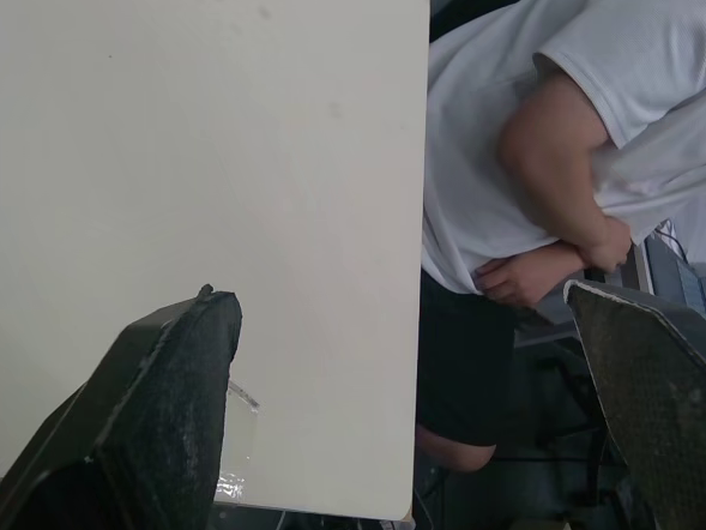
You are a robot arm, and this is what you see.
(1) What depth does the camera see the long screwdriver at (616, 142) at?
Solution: I can't tell, because I don't see any long screwdriver.
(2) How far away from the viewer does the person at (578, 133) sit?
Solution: That's 539 mm.
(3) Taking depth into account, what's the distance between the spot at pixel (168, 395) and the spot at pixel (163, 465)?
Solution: The distance is about 10 mm.
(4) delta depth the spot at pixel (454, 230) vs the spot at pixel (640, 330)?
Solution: Estimated 625 mm.
